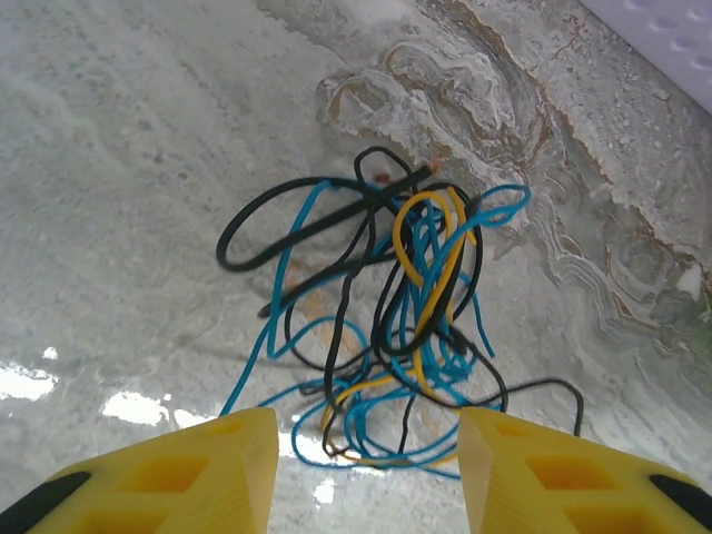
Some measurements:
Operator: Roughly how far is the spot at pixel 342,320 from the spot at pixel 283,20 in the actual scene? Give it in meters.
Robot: Approximately 0.103 meters
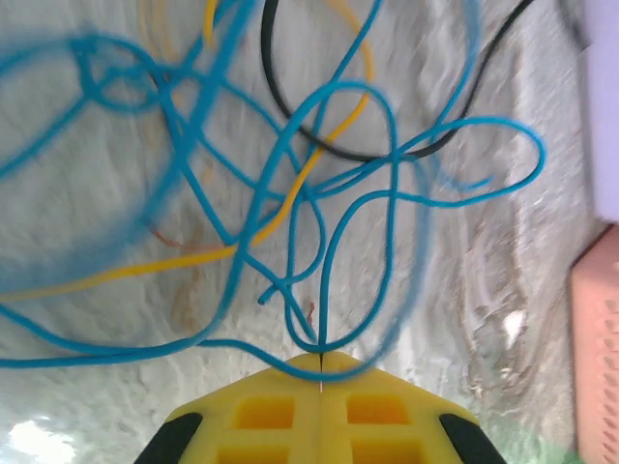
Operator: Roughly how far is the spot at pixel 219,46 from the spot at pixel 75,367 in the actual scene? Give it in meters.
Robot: Approximately 0.081 meters
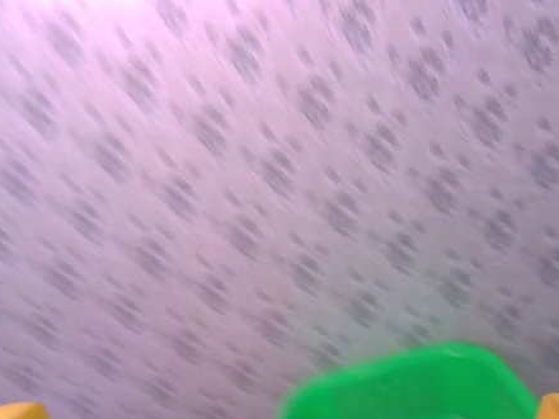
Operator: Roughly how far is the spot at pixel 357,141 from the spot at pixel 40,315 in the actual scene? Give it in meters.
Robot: Approximately 0.449 meters
